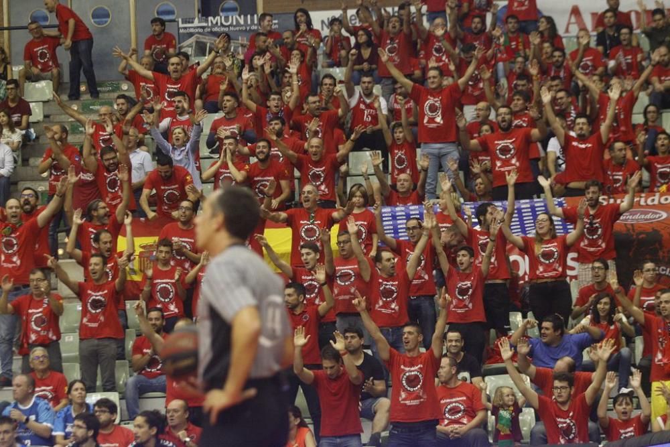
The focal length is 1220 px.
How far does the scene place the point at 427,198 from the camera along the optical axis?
1609 cm

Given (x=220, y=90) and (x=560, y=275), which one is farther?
(x=220, y=90)

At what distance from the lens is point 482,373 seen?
1331cm

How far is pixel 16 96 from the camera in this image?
731 inches

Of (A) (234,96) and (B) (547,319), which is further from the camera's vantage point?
(A) (234,96)

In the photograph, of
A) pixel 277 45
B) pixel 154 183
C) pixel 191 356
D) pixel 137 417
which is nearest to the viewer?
pixel 191 356

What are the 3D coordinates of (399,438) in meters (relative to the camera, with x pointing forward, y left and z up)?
(12.00, -0.63, -2.11)

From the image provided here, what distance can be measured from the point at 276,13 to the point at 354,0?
5.18 ft

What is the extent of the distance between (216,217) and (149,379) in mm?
8296

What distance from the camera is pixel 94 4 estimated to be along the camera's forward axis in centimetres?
2350

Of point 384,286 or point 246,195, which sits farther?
point 384,286

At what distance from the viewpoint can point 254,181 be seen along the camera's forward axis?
51.1 ft

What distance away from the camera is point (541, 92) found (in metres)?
16.2

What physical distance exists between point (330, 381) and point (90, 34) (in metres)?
9.93

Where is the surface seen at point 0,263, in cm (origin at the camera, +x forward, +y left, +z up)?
(1471, 402, -48)

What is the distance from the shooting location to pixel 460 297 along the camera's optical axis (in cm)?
1345

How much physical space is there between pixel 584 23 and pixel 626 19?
89cm

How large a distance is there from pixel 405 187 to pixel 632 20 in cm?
706

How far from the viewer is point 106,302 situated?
45.3 ft

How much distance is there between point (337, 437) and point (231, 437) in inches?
271

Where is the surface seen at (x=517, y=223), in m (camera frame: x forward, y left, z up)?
(15.13, -2.26, 0.00)

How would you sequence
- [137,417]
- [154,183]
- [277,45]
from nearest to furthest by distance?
[137,417]
[154,183]
[277,45]

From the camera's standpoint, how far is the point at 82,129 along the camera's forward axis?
19.7 m
